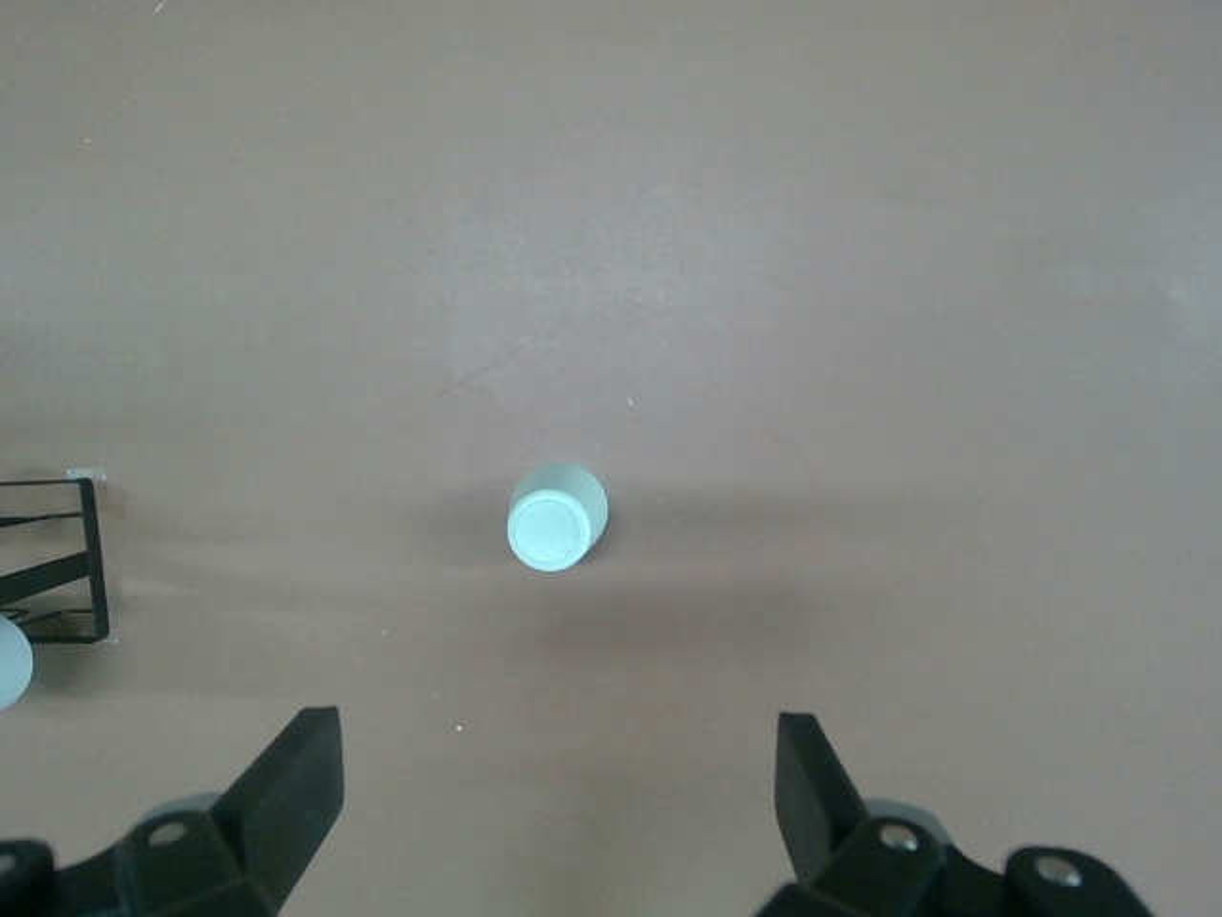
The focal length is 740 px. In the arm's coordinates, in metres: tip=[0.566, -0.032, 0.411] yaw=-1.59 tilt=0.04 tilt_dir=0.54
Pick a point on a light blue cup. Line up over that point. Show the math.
Light blue cup: pixel (558, 507)
Spot straight below the gripper: (608, 494)
Error right in the picture ≈ -0.031 m
Error up in the picture ≈ 0.002 m
Picture right, in the arm's axes = (cos(yaw), sin(yaw)) = (cos(-1.59), sin(-1.59)) = (-0.019, -1.000)
Picture up, in the arm's axes = (-sin(yaw), cos(yaw)) = (1.000, -0.019)
Move = error right · picture right + error up · picture up = -0.031 · (-0.019, -1.000) + 0.002 · (1.000, -0.019) = (0.003, 0.031) m
New position = tip + move = (0.566, -0.032) + (0.003, 0.031) = (0.569, -0.001) m
Length of the move = √(0.003² + 0.031²) = 0.031 m
Lined up to begin with (within 0.02 m)? 0.031 ≥ 0.02, so no
